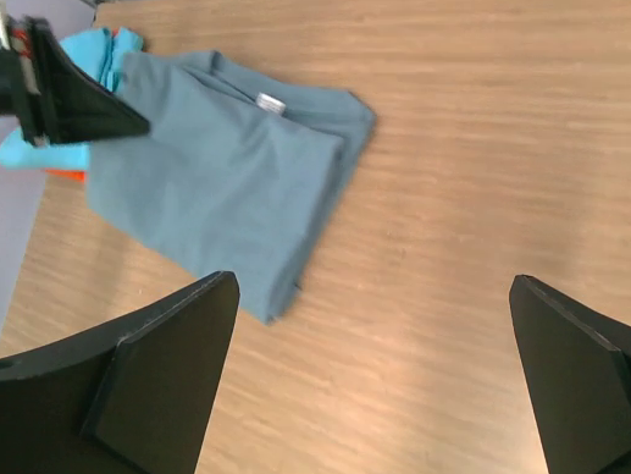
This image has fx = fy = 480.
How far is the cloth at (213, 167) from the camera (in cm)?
52.0
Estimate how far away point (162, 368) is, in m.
0.10
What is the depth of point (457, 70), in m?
0.44
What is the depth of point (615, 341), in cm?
9.2
